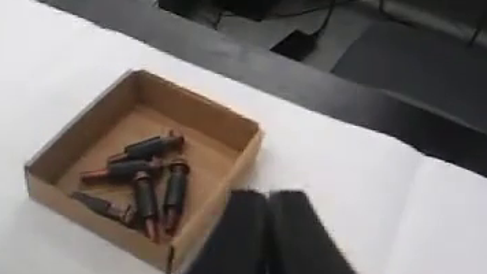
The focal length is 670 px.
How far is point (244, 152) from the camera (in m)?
0.62
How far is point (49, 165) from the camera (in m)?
0.60
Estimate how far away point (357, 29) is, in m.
2.07
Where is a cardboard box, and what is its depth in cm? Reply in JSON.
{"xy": [95, 222], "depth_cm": 57.1}
